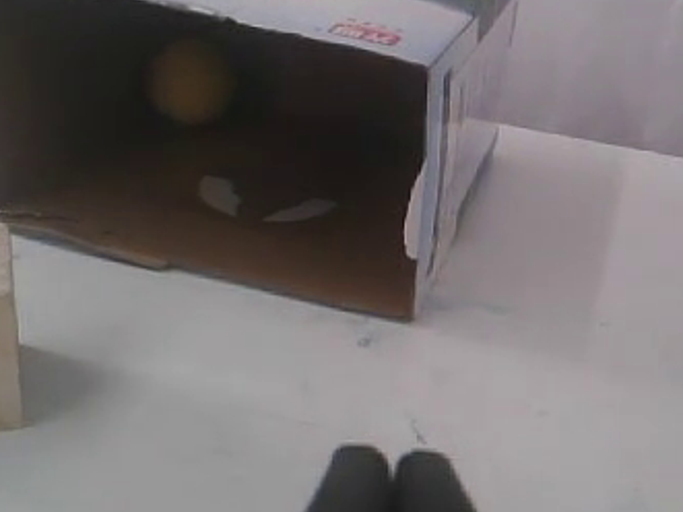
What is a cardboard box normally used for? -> Storing or shipping things
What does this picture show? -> An open cardboard box lies on its side on a white surface with a round yellowish object inside, a pale block at the left edge and dark gripper tips at the bottom.
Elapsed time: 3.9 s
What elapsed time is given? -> The elapsed time is 3.9 s.
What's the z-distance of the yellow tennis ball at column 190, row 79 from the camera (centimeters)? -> 65.0
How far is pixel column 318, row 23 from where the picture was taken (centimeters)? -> 45.7
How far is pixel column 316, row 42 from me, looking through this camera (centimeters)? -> 43.9
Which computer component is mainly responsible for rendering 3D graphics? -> The graphics card (GPU)
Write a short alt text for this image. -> Open cardboard box on a white surface
